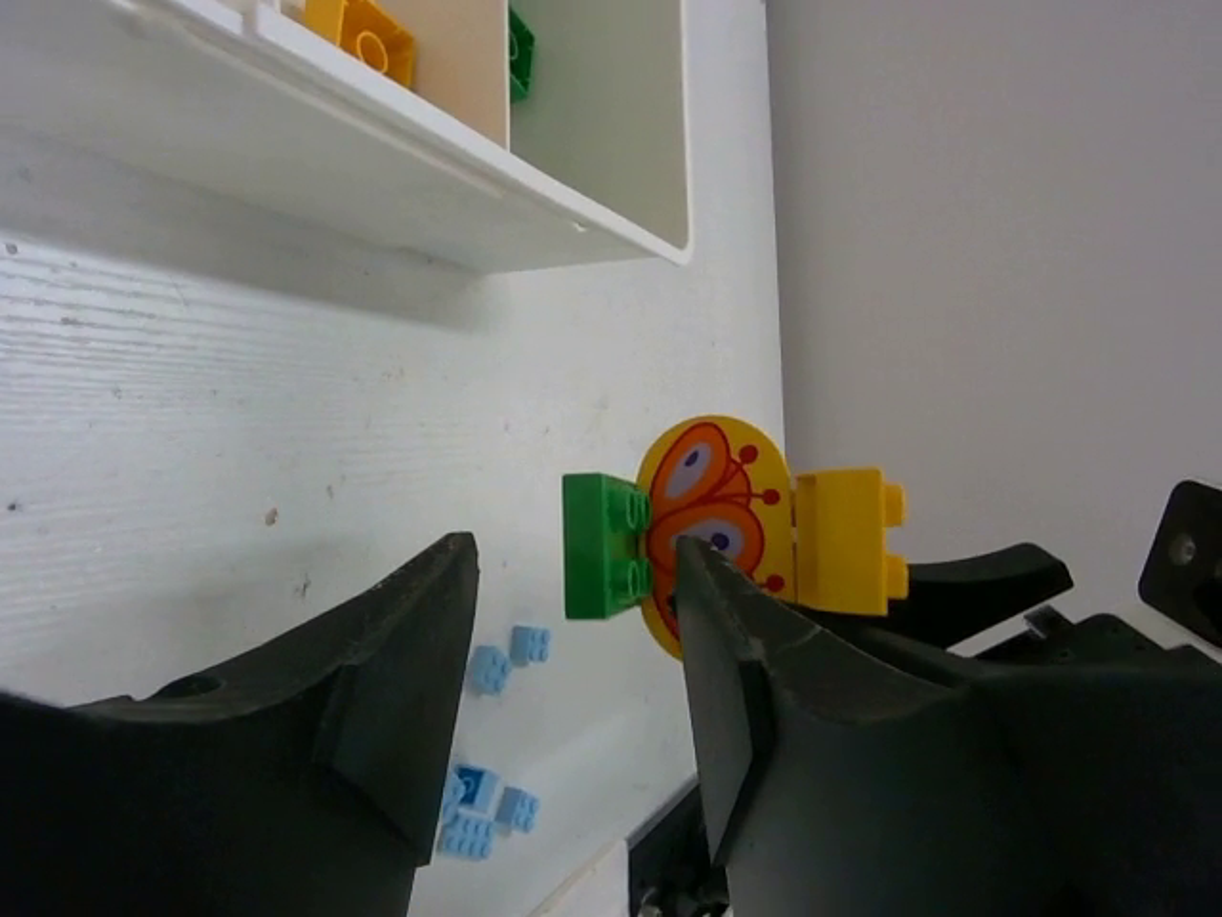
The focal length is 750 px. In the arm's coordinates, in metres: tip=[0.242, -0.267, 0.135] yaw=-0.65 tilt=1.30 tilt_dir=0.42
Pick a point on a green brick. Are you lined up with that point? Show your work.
Green brick: pixel (608, 577)
Where the gripper would land if lowered straight down: (199, 555)
Error right in the image ≈ 0.013 m
Error up in the image ≈ -0.005 m
Image right, in the arm's axes = (cos(yaw), sin(yaw)) = (cos(-0.65), sin(-0.65)) = (0.796, -0.605)
Image up, in the arm's axes = (-sin(yaw), cos(yaw)) = (0.605, 0.796)
Move = error right × image right + error up × image up = 0.013 × (0.796, -0.605) + (-0.005) × (0.605, 0.796) = (0.007, -0.012) m
Goal = tip + move = (0.242, -0.267) + (0.007, -0.012) = (0.249, -0.279) m
Length of the move = √(0.007² + (-0.012)²) = 0.014 m
Lined up (within 0.02 m)? 0.014 < 0.02, so yes
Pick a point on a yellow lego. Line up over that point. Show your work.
Yellow lego: pixel (846, 511)
Where the gripper would land if lowered straight down: (199, 555)
Error right in the image ≈ 0.043 m
Error up in the image ≈ 0.008 m
Image right, in the arm's axes = (cos(yaw), sin(yaw)) = (cos(-0.65), sin(-0.65)) = (0.796, -0.605)
Image up, in the arm's axes = (-sin(yaw), cos(yaw)) = (0.605, 0.796)
Move = error right × image right + error up × image up = 0.043 × (0.796, -0.605) + 0.008 × (0.605, 0.796) = (0.039, -0.020) m
Goal = tip + move = (0.242, -0.267) + (0.039, -0.020) = (0.281, -0.287) m
Length of the move = √(0.039² + (-0.020)²) = 0.044 m
Lined up before moving (within 0.02 m)? 0.044 ≥ 0.02, so no
